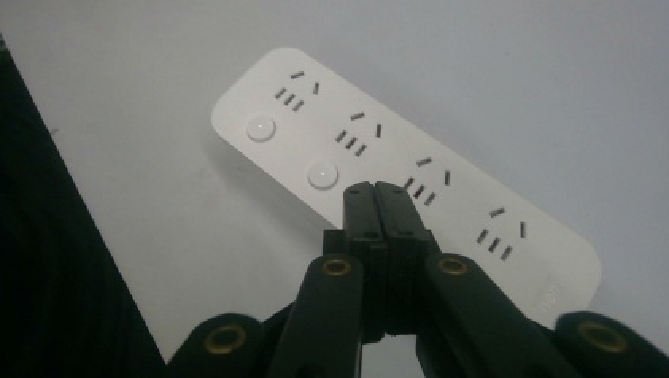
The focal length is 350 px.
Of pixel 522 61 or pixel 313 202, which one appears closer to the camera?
pixel 313 202

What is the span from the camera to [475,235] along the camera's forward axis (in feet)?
0.52

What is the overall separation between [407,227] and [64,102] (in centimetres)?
24.5

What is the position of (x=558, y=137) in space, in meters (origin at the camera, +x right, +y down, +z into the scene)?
(0.135, -0.031, 0.207)

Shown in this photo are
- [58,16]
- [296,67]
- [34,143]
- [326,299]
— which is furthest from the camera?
[58,16]

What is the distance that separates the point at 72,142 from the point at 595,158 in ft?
1.04

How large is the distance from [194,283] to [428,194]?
0.429 feet

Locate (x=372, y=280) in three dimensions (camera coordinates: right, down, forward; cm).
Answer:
(0.9, 2.0, 7.7)

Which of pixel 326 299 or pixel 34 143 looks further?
pixel 34 143

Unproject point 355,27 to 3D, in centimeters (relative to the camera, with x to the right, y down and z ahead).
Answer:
(1.4, -11.0, 23.5)

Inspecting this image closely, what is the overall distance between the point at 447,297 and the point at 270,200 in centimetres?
14.8

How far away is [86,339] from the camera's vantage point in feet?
0.58

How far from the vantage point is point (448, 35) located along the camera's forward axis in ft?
0.76

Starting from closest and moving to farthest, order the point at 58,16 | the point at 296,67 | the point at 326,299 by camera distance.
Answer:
the point at 326,299 → the point at 296,67 → the point at 58,16

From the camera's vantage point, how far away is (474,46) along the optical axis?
0.751 feet

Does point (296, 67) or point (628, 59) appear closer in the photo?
point (296, 67)

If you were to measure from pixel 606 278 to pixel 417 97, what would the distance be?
144mm

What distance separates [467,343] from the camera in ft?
0.17

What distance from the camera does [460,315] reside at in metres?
0.06

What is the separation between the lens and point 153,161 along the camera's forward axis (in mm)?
207

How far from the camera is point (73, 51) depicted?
233 mm

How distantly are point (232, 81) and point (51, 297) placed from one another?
6.26 inches

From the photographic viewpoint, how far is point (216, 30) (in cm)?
23.7
